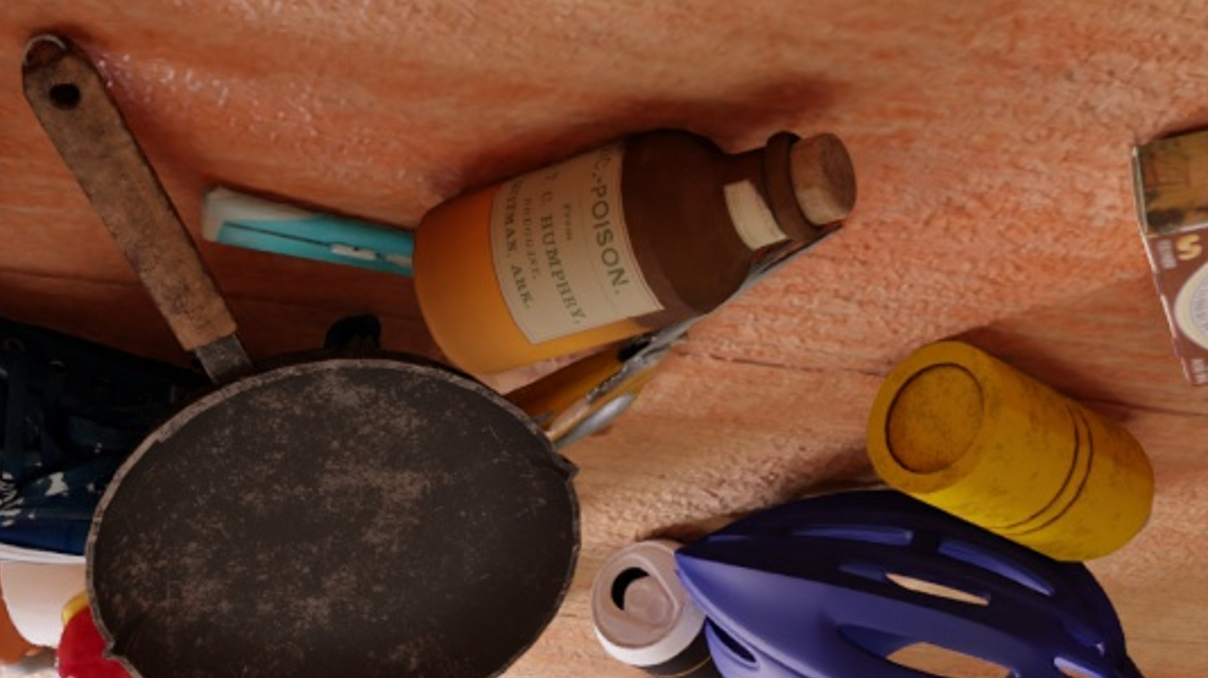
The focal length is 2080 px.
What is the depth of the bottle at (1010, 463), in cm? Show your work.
Opposite edges: (876, 391), (1149, 514)
True size ≈ 13.7 cm
Apparent size = √((1149 - 876)² + (514 - 391)²) = 299 px
Depth = focal length · true size / apparent size = 2080 · 13.7 / 299 = 95.3 cm
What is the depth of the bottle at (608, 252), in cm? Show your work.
Opposite edges: (420, 314), (851, 160)
True size ≈ 16.4 cm
Apparent size = √((851 - 420)² + (314 - 160)²) = 458 px
Depth = focal length · true size / apparent size = 2080 · 16.4 / 458 = 74.5 cm
